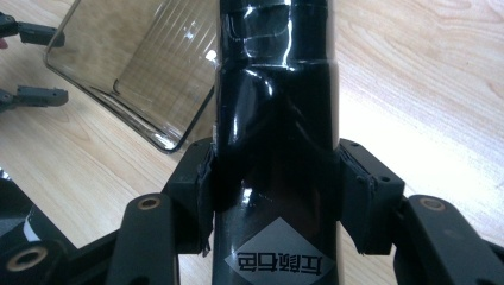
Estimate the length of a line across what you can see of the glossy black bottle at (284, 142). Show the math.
Physical span ≈ 3.8 cm
Opposite edges: (215, 142), (336, 142)
Span in pixels = 336 - 215 = 121 px
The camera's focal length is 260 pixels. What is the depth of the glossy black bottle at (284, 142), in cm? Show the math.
Depth = focal length × physical span / span in pixels = 260 × 3.8 / 121 = 8.2 cm
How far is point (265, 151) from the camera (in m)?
0.076
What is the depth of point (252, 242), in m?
0.077
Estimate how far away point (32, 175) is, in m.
0.301
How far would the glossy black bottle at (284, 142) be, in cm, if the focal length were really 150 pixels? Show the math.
Depth = focal length × physical span / span in pixels = 150 × 3.8 / 121 = 4.7 cm
